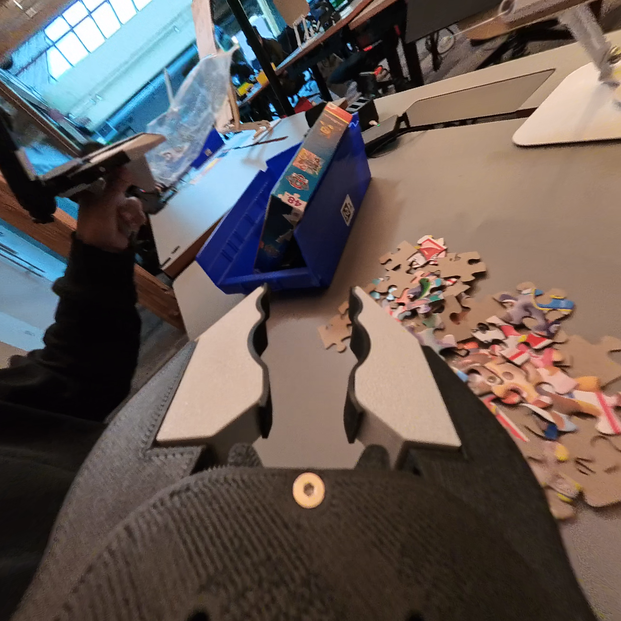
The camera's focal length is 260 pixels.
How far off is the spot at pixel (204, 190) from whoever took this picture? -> ~1127 mm
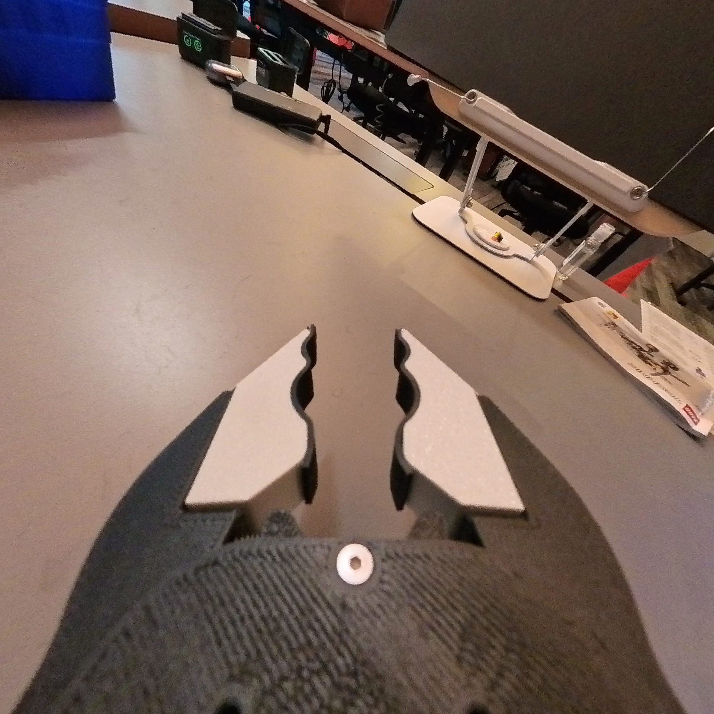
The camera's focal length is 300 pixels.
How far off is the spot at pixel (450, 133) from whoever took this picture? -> ~2649 mm
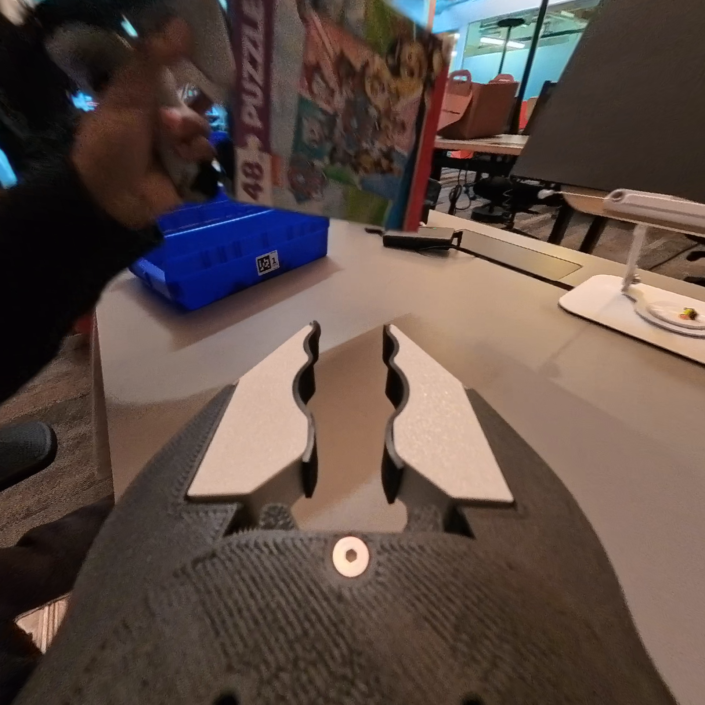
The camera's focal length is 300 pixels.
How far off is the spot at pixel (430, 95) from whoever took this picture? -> ~305 mm
